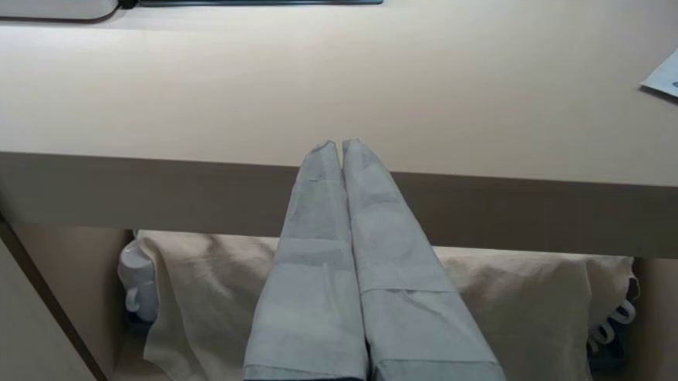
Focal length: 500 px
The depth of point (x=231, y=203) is 43.8 centimeters.
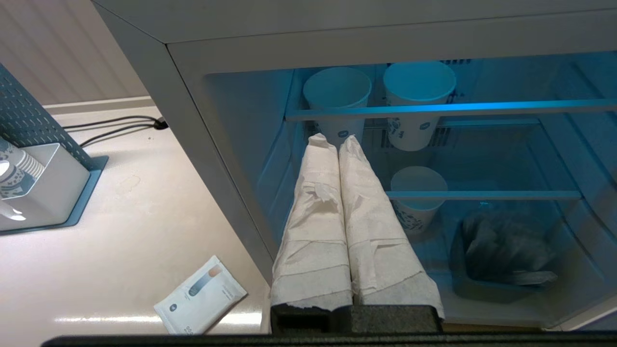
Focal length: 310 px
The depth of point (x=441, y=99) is 30.5 centimeters.
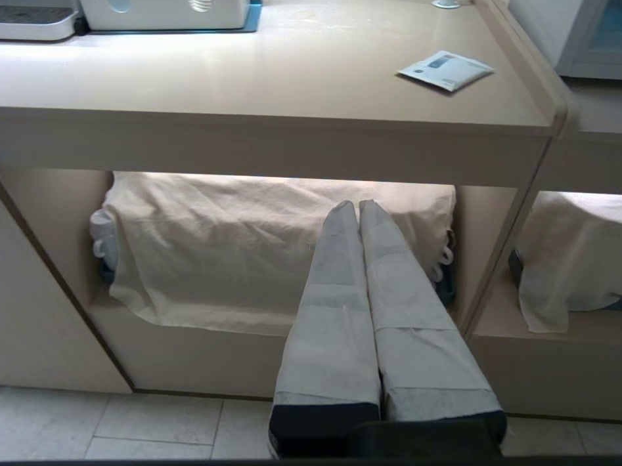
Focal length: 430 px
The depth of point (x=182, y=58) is 69.7 centimeters.
